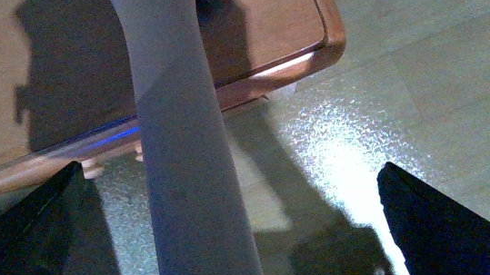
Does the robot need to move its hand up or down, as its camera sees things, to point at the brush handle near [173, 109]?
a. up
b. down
a
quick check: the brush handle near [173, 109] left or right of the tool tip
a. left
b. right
a
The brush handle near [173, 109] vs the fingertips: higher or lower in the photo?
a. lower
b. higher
b
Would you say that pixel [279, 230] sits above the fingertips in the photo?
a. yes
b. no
b
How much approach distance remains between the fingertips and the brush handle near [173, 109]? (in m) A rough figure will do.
0.01 m.
